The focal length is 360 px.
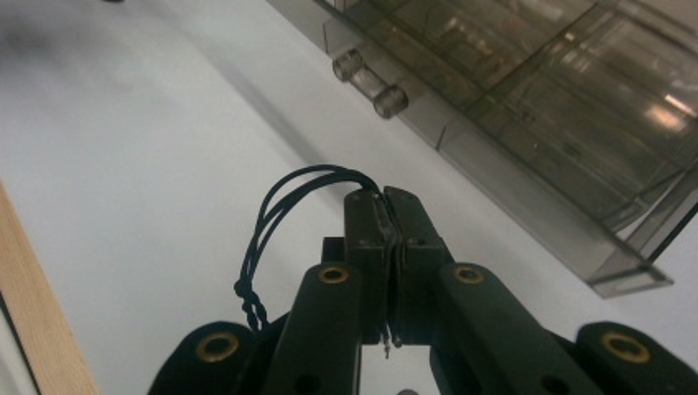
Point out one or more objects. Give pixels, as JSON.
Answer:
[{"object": "smoky drawer box", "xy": [527, 124]}]

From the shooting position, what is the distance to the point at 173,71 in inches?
10.17

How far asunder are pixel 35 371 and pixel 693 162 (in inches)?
15.21

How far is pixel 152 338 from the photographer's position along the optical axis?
0.602 feet

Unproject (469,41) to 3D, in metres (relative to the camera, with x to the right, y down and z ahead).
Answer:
(0.089, -0.113, 0.260)

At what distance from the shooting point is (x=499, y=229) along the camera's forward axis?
0.205 metres

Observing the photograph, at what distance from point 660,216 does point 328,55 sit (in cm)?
23.5

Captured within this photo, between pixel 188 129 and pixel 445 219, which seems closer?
pixel 445 219

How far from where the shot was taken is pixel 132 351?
18.1 cm

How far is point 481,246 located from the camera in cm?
20.2

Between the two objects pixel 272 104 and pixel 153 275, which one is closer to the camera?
pixel 153 275

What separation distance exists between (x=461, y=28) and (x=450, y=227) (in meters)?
0.155

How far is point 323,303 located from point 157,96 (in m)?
0.242

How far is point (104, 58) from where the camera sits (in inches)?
10.38

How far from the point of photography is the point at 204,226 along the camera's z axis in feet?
0.687

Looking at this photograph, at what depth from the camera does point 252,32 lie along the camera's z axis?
274 millimetres

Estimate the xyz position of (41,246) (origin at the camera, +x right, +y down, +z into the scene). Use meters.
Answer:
(-0.177, 0.028, 0.204)

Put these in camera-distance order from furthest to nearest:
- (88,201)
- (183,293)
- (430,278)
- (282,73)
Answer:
(282,73), (88,201), (183,293), (430,278)
